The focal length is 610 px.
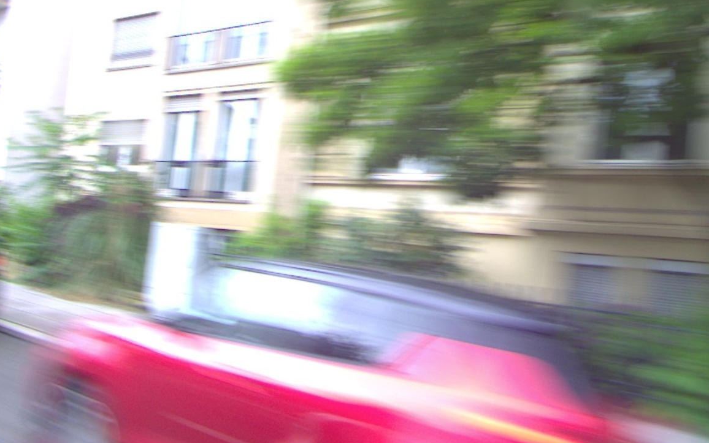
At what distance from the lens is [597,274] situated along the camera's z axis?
864cm

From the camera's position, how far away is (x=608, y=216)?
8.47 m

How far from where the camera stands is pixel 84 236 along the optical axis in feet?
38.8

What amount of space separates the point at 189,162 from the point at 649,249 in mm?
9815

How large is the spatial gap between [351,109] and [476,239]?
5101 mm

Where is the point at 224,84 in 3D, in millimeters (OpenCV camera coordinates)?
(-2753, -2840, 13638)

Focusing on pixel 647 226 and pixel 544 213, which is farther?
pixel 544 213

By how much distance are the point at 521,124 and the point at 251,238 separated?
5.11 meters

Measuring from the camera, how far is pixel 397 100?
17.0 feet

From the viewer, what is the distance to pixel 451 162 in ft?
25.1

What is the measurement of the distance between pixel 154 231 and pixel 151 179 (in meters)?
1.04

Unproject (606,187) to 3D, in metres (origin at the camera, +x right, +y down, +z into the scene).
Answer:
(3.71, -0.49, 8.58)

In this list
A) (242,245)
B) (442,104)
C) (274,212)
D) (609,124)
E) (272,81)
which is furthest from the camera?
(274,212)

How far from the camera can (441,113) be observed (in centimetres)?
523

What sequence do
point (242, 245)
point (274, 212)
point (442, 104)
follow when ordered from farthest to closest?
point (274, 212)
point (242, 245)
point (442, 104)

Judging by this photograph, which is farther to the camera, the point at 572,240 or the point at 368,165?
the point at 572,240

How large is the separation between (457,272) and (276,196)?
195 inches

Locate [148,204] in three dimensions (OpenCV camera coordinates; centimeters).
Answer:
(-377, -27, 1172)

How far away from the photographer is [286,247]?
10.2 m

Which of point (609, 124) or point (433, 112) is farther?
point (609, 124)

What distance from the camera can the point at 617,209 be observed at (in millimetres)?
8440

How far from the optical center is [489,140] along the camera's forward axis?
848cm

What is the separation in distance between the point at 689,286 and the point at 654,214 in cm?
107
